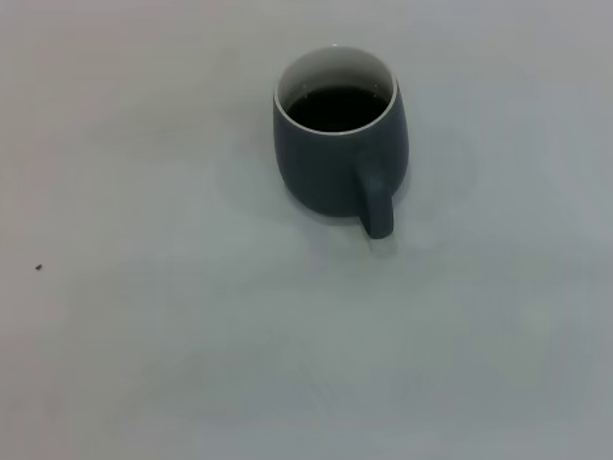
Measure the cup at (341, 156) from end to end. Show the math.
True size ≈ 12.3 cm
Opposite edges: (341, 46), (341, 216)
Apparent size = 216 − 46 = 170 px
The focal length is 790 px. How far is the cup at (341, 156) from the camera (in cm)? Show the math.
Distance from the camera = focal length × true size / apparent size = 790 × 12.3 / 170 = 57.2 cm
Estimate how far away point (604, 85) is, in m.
0.653
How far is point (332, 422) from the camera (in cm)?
50.9
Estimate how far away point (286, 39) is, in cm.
67.6
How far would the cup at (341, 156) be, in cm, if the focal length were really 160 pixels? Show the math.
Distance from the camera = focal length × true size / apparent size = 160 × 12.3 / 170 = 11.6 cm
